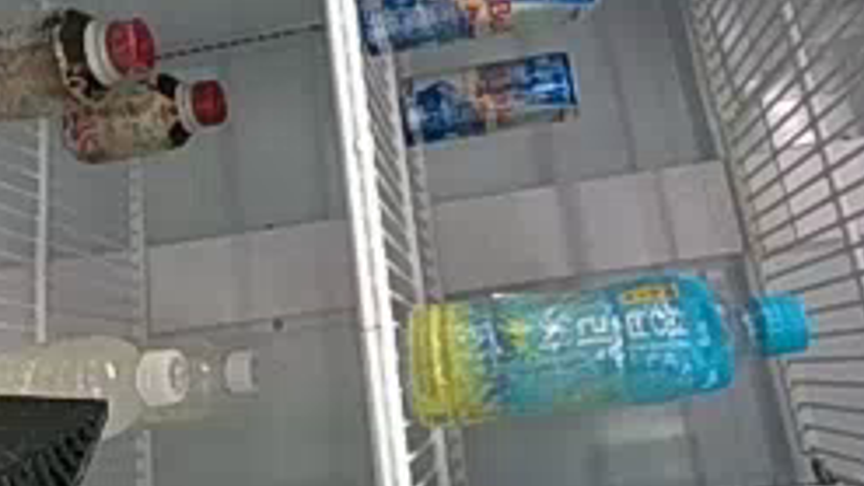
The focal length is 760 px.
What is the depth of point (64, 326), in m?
0.71
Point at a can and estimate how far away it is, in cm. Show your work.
Location: (480, 99)
Endpoints: (483, 68), (494, 130)
Size in pixels = sqrt((494 - 483)**2 + (130 - 68)**2) = 63 px
Physical size ~ 4.6 cm
Depth = focal length * physical size / size in pixels = 760 * 4.6 / 63 = 55.5 cm
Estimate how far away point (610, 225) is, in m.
0.68
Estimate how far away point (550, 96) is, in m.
0.55
